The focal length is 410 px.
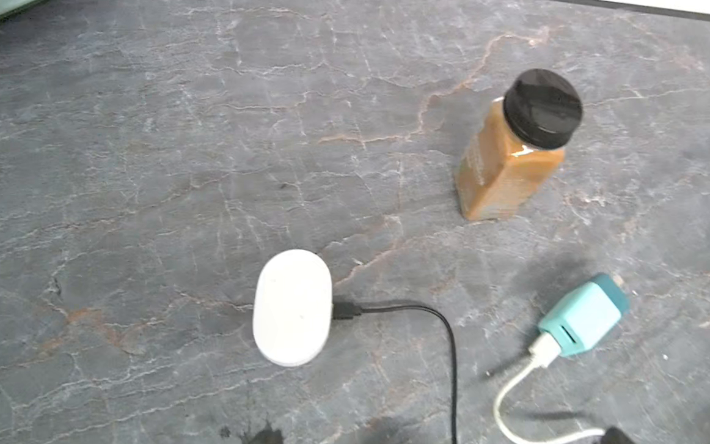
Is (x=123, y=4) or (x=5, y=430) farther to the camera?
(x=123, y=4)

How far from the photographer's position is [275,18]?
0.35 metres

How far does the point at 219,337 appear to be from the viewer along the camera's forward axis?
25.5 cm

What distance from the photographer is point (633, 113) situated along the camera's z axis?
13.64 inches

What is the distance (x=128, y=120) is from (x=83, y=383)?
0.504ft

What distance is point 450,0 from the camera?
38.2cm

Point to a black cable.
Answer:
[454, 379]

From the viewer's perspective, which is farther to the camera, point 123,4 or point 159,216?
point 123,4

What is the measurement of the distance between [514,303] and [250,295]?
0.560 ft

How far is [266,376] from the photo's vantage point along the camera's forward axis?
9.74 inches

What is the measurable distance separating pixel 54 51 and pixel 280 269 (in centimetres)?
22.2

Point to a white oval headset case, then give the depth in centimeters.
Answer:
[291, 306], 23.8 centimeters

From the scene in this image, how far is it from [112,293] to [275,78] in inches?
6.74

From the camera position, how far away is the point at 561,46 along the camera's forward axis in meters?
0.37

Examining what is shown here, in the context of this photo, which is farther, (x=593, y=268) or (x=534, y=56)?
(x=534, y=56)

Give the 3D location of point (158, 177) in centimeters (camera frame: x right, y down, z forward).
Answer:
(-12.0, -2.7, 29.1)

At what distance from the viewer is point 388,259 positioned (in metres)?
0.28

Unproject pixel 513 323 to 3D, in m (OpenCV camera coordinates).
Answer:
(0.108, 0.064, 0.264)

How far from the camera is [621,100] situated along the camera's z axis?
0.35 metres
